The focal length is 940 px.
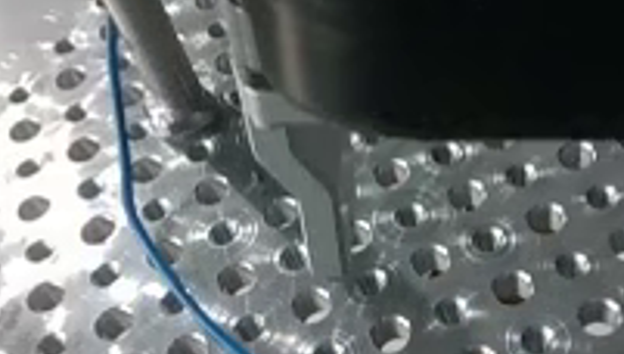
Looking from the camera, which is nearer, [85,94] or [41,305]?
[41,305]

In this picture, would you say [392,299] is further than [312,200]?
Yes

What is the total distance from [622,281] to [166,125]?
12.5 centimetres

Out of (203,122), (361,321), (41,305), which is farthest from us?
(203,122)

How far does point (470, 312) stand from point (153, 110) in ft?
0.35

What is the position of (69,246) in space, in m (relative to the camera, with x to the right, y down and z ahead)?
(-0.058, 0.017, 0.238)

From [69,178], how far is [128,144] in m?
0.02

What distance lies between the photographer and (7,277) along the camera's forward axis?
9.32 inches

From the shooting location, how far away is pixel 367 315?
20.6 centimetres

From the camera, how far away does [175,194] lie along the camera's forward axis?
0.24 m

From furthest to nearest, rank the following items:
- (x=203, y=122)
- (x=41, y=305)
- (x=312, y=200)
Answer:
(x=203, y=122) → (x=41, y=305) → (x=312, y=200)

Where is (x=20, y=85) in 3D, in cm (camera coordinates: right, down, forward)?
(-8.0, -2.5, 28.0)

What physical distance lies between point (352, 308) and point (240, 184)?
4.8cm

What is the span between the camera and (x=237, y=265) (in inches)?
8.79

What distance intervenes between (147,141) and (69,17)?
0.202ft

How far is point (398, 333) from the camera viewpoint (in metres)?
0.20

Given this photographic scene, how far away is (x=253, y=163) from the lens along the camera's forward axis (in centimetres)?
24.2

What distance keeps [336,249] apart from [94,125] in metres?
0.12

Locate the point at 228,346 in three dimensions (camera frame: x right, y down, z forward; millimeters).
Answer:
(-18, 37, 209)

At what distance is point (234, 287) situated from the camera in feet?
0.72

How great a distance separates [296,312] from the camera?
0.21m

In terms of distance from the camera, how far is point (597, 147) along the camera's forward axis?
0.22 m

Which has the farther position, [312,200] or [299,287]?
[299,287]
